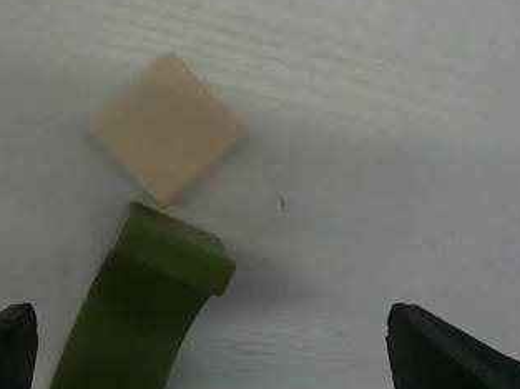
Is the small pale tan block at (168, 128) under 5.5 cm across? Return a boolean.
True
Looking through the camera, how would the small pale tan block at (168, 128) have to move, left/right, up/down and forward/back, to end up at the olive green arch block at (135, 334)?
Left 0.8 cm; down 5.3 cm; back 0.3 cm
